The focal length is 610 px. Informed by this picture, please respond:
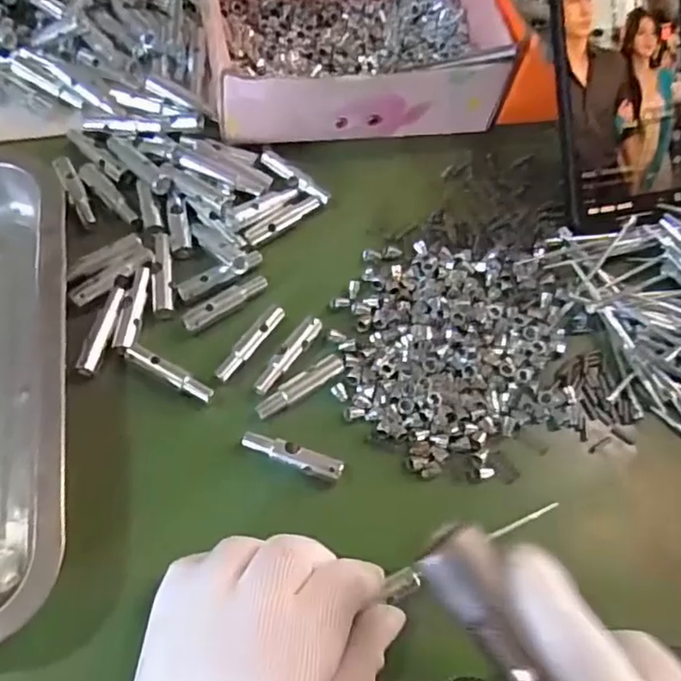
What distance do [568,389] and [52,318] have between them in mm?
268

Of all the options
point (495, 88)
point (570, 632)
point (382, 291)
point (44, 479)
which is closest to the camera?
point (570, 632)

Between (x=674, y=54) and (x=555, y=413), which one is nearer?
(x=555, y=413)

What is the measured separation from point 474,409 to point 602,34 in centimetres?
22.6

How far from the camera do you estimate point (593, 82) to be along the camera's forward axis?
1.205 ft

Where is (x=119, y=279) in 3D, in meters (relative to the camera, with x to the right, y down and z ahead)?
(-0.123, -0.034, 0.336)

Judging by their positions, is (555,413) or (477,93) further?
(477,93)

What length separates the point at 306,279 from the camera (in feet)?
1.157

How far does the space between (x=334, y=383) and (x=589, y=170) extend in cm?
20.0

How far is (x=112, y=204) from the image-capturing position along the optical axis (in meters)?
0.358

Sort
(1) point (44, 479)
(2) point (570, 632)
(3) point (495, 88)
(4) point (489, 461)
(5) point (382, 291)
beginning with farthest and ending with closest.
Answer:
(3) point (495, 88) > (5) point (382, 291) > (4) point (489, 461) > (1) point (44, 479) > (2) point (570, 632)

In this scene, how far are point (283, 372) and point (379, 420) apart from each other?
56 mm

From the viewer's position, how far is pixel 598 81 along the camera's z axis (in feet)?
1.205

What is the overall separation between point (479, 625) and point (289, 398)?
141 millimetres

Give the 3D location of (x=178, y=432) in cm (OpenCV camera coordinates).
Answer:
(-8.3, 4.8, 30.7)

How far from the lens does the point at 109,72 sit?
398 mm

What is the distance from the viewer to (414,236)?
37.3 cm

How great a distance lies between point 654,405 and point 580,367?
0.133 ft

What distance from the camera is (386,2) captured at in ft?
1.457

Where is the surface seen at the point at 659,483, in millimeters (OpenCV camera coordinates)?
(306, 138, 599)

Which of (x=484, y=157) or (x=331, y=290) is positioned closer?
(x=331, y=290)

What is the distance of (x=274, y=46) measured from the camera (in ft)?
1.344

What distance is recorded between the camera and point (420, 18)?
1.409ft
